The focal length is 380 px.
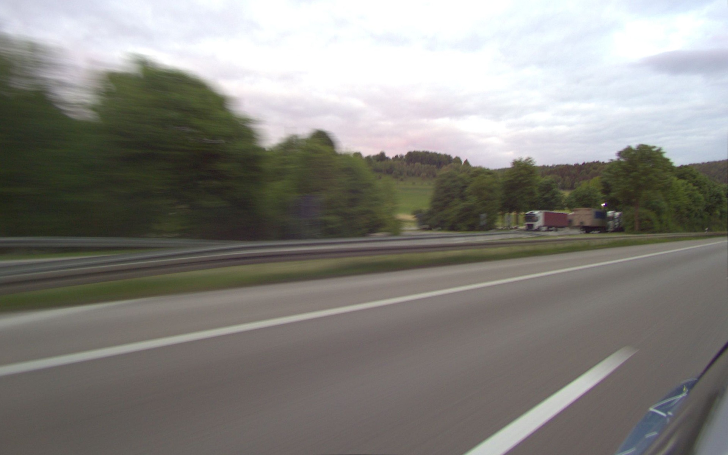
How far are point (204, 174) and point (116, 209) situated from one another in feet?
17.7

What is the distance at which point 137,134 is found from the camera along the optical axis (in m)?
22.0

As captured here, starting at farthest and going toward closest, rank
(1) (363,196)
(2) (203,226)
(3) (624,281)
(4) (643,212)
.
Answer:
(4) (643,212)
(1) (363,196)
(2) (203,226)
(3) (624,281)

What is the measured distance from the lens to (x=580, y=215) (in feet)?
191

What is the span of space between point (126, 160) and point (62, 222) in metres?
5.75

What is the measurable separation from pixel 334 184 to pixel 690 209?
6299 centimetres

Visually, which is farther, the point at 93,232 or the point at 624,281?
the point at 93,232

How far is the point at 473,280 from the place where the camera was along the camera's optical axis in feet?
32.4

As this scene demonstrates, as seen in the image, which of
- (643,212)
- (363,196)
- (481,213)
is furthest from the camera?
(481,213)

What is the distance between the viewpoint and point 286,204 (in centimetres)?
3415

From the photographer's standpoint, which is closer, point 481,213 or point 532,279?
point 532,279

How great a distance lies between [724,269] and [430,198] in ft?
210

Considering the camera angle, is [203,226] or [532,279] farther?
[203,226]

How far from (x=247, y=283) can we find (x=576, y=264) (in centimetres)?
1207

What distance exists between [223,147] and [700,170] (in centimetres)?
8911

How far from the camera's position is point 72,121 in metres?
19.6

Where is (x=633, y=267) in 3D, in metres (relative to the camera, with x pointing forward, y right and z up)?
(13.27, 9.66, -1.50)

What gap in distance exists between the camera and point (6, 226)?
17528mm

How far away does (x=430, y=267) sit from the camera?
41.7ft

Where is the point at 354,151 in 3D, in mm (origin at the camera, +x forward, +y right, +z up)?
(45838, -580, 8418)

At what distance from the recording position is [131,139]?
70.4ft

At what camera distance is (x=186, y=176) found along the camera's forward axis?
2598cm

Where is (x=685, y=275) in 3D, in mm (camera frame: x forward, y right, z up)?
(11065, 9604, -1487)
